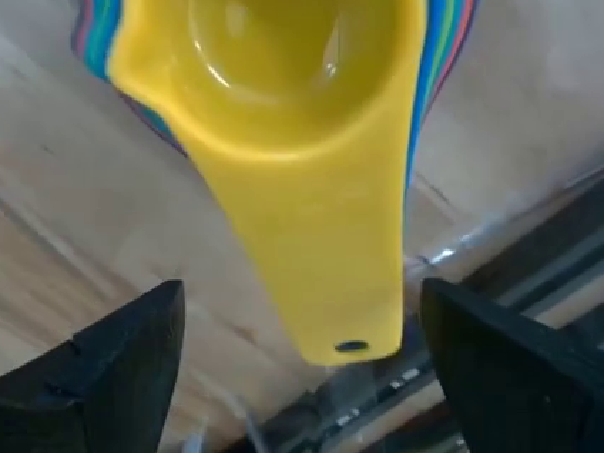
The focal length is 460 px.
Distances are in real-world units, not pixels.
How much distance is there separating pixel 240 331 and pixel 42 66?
0.139 m

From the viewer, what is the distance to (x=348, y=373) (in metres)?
0.234

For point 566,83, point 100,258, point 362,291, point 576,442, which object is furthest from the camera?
point 100,258

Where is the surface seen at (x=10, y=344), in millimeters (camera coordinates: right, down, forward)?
(-146, 59, 220)

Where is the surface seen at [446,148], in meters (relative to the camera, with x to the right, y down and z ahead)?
(0.054, -0.029, 0.178)

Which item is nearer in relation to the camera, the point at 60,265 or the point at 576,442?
the point at 576,442

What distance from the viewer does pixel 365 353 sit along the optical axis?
0.147m

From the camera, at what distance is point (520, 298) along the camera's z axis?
191 mm

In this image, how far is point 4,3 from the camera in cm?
14.6

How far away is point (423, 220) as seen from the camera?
0.631ft

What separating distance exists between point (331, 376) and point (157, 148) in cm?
14.1

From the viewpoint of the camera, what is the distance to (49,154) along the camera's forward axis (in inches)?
6.79

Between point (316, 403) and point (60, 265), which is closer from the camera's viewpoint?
point (60, 265)

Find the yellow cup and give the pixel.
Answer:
(269, 47)

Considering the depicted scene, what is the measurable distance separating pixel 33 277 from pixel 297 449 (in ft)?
0.520

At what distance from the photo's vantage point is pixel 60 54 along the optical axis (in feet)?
0.508

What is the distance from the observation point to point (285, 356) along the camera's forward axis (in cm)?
22.9

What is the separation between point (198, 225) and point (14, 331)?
113 mm
